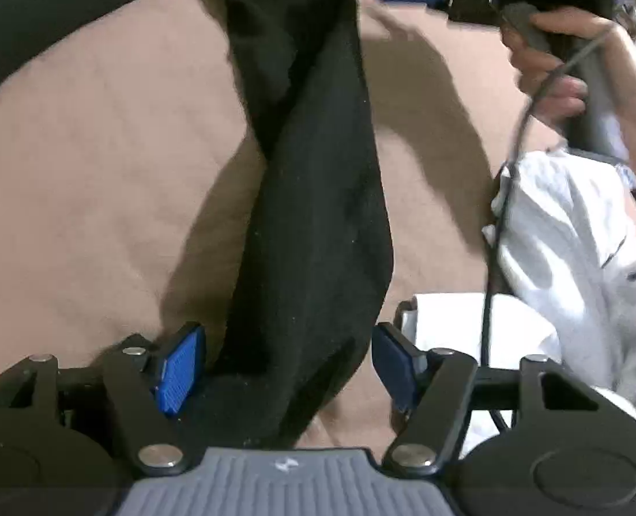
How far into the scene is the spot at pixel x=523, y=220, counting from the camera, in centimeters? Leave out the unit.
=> 27.9
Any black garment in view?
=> yep
